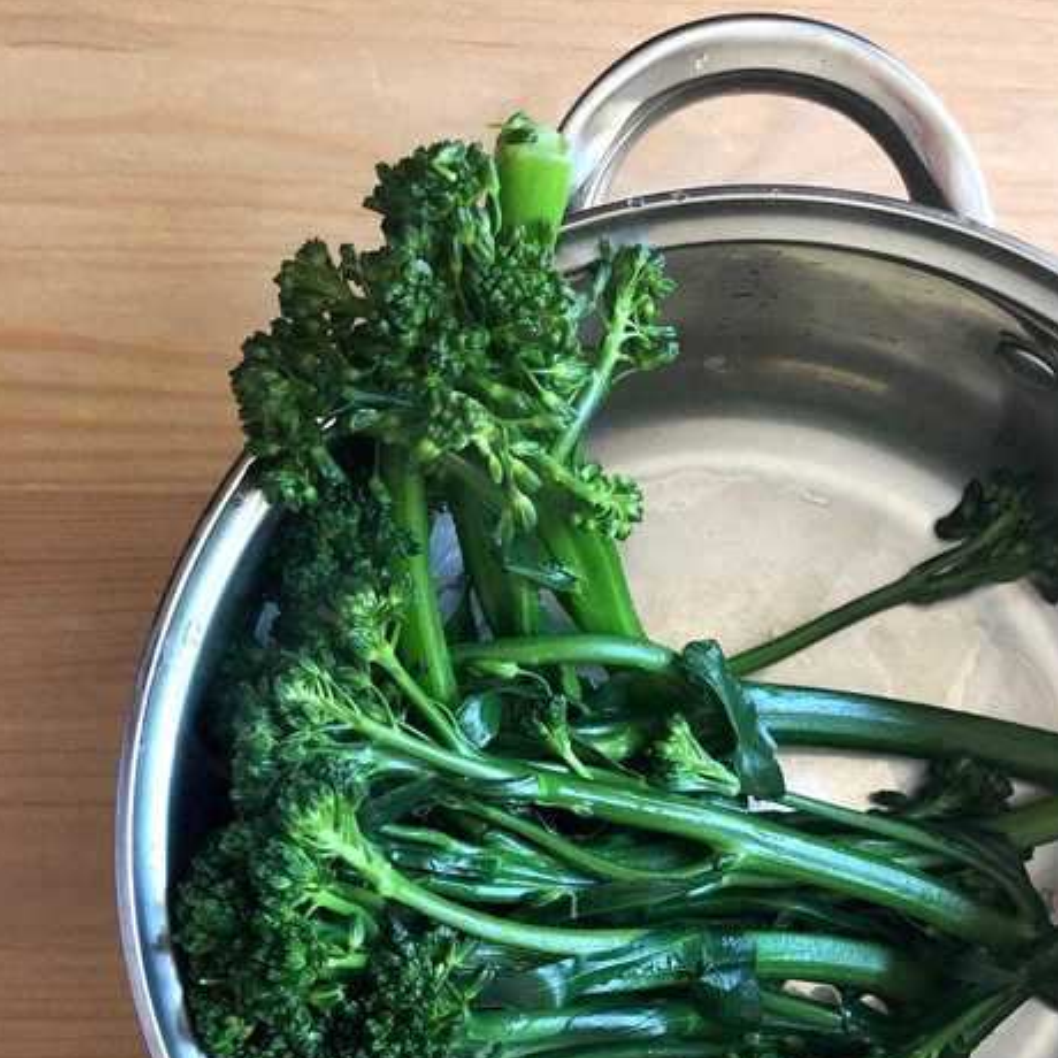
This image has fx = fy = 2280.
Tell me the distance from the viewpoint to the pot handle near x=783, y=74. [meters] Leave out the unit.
0.389
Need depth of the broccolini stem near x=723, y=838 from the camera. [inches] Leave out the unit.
15.1
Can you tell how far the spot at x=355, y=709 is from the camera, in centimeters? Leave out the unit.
35.0
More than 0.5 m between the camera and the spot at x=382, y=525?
no
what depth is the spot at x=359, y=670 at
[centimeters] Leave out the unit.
35.2
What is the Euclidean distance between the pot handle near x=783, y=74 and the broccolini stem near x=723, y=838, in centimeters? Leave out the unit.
13.0
